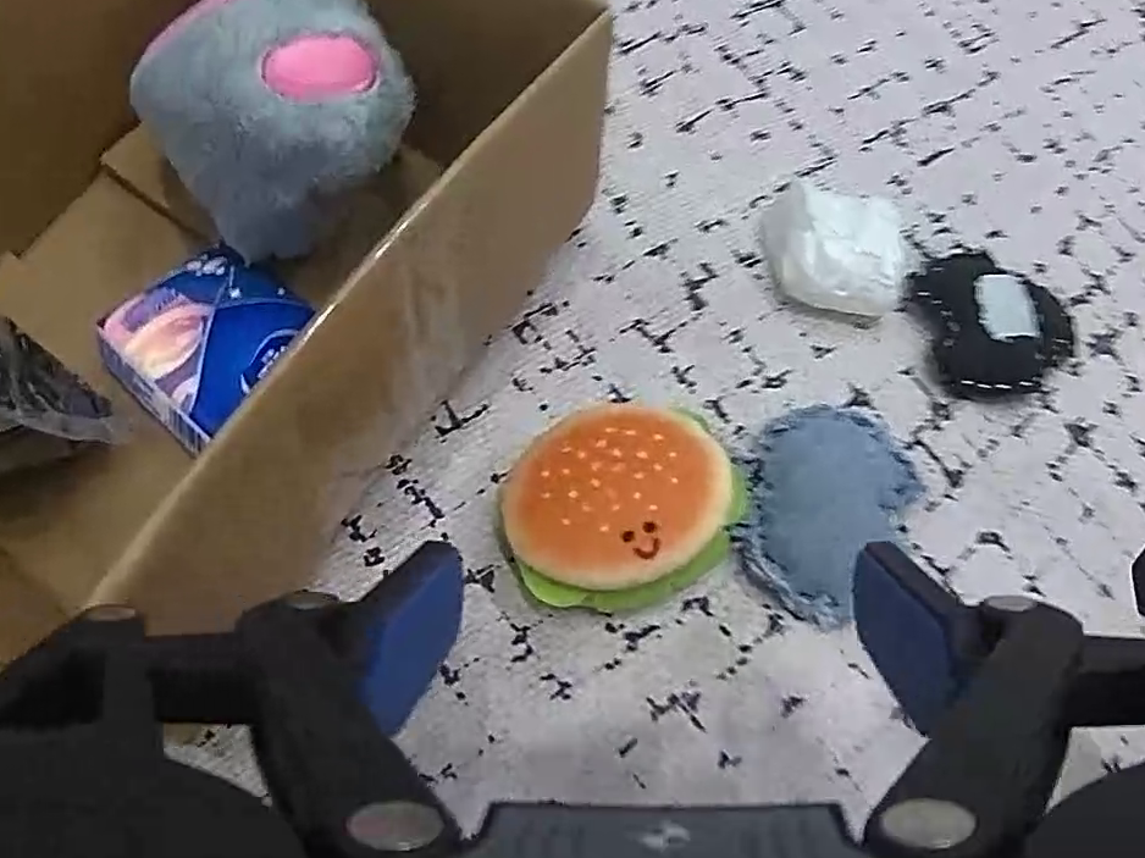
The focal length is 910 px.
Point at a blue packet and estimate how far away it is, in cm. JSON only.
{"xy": [204, 353], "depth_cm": 21.2}
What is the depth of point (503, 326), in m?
0.253
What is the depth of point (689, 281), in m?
0.289
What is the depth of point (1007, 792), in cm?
6.3
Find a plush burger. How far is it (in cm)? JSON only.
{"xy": [619, 504], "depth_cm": 21.7}
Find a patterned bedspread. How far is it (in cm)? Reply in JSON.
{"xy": [914, 16], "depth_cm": 38.0}
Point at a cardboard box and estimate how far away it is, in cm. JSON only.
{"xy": [381, 385], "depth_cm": 19.4}
